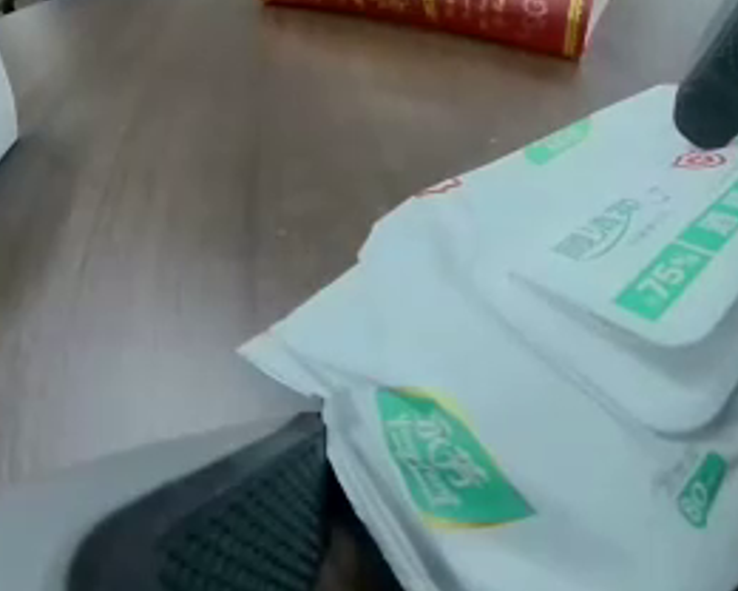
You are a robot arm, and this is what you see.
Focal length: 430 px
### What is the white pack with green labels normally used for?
It holds wet wipes used for cleaning hands or surfaces.

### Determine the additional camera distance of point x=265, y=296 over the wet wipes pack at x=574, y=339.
6.7 cm

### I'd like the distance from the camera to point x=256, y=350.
11.6 cm

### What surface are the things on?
A brown wooden-looking tabletop

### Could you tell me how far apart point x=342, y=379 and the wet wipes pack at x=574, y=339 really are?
5.2 cm

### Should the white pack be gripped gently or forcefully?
Gently

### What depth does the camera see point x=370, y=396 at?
9.7 cm

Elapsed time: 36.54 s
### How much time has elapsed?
36.54 seconds

